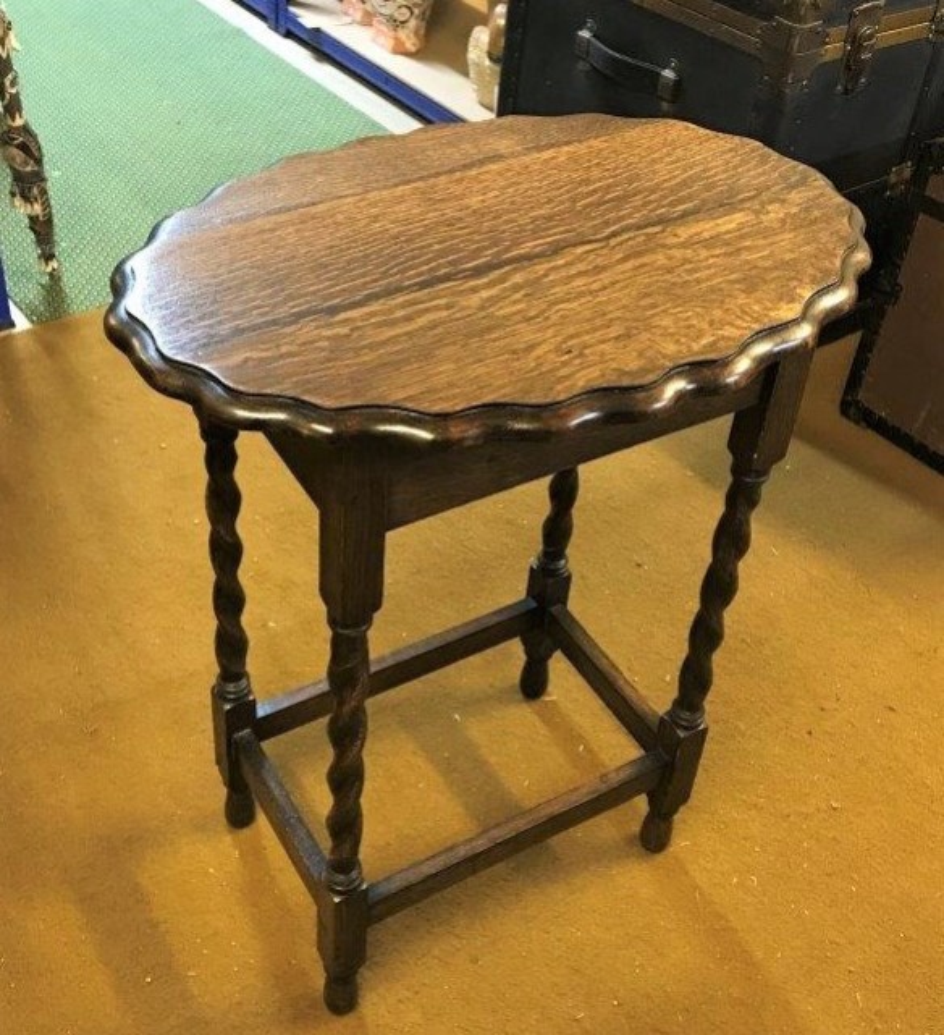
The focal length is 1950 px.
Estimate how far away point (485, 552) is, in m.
2.359
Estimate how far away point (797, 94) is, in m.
2.357
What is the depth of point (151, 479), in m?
2.439
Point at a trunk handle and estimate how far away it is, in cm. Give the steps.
Location: (627, 67)
Endpoints: (574, 41), (678, 92)
Size in pixels = sqrt((678 - 574)^2 + (92 - 41)^2) = 116 px
Physical size ≈ 14.8 cm
Depth = focal length * physical size / size in pixels = 1950 * 14.8 / 116 = 248.8 cm
